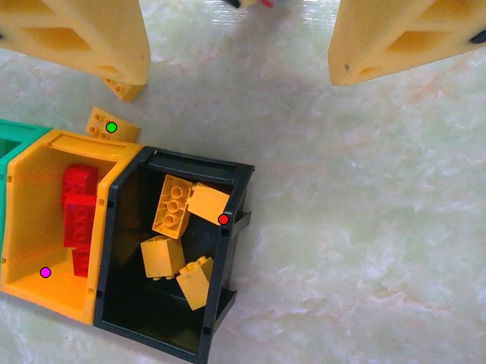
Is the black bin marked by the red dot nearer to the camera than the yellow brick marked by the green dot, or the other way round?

black bin

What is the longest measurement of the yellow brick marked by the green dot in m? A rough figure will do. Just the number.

0.06

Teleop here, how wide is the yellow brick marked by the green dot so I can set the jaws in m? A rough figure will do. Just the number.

0.03

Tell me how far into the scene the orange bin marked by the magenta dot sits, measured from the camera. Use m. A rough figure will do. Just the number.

0.35

